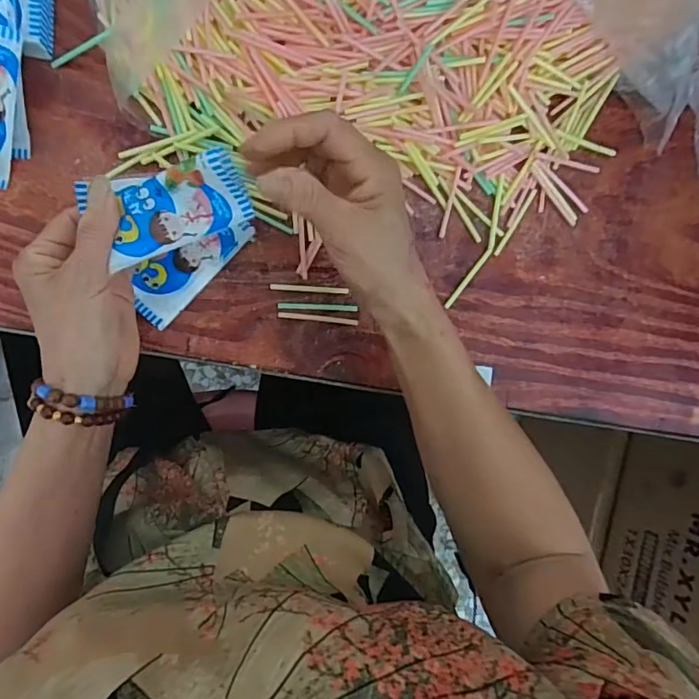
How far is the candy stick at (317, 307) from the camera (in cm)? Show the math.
Opposite edges: (277, 305), (358, 308)
Actual span: about 6.3 cm
Apparent span = sqrt((358 - 277)^2 + (308 - 305)^2) = 81 px
Focal length: about 520 px
Depth = focal length * actual span / apparent span = 520 * 6.3 / 81 = 40.4 cm
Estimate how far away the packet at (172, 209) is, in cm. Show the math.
Opposite edges: (110, 252), (253, 206)
Actual span: about 8.7 cm
Apparent span = sqrt((253 - 110)^2 + (252 - 206)^2) = 150 px
Depth = focal length * actual span / apparent span = 520 * 8.7 / 150 = 30.2 cm
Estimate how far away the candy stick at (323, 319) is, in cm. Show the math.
Opposite edges: (277, 314), (359, 322)
Actual span: about 6.4 cm
Apparent span = sqrt((359 - 277)^2 + (322 - 314)^2) = 82 px
Depth = focal length * actual span / apparent span = 520 * 6.4 / 82 = 40.6 cm
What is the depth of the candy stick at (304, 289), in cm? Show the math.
Opposite edges: (269, 286), (349, 291)
Actual span: about 6.3 cm
Apparent span = sqrt((349 - 269)^2 + (291 - 286)^2) = 80 px
Depth = focal length * actual span / apparent span = 520 * 6.3 / 80 = 41.0 cm
